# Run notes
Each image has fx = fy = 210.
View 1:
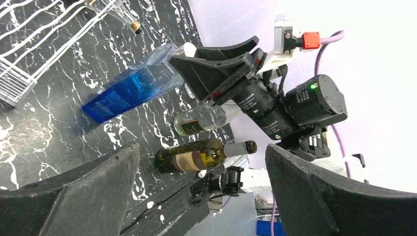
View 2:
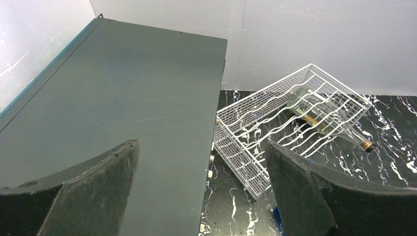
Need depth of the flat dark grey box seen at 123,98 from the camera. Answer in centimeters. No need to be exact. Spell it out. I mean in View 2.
thirty-two centimetres

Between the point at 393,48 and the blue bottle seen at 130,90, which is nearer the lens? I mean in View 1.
the blue bottle seen at 130,90

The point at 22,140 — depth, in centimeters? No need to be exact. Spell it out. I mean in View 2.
twenty-six centimetres

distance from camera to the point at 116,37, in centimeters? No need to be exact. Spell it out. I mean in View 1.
fifty-nine centimetres

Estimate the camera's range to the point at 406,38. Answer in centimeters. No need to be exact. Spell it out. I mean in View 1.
fifty-seven centimetres

